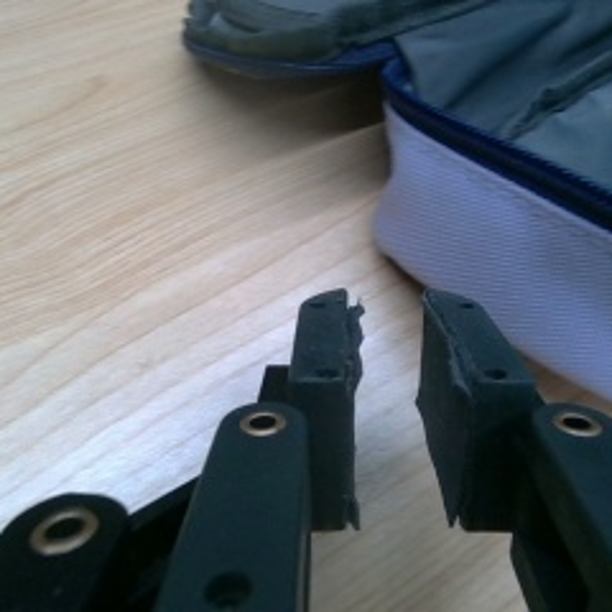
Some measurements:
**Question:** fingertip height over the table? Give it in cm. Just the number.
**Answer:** 1.8

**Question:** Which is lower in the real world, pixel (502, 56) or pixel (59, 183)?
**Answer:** pixel (59, 183)

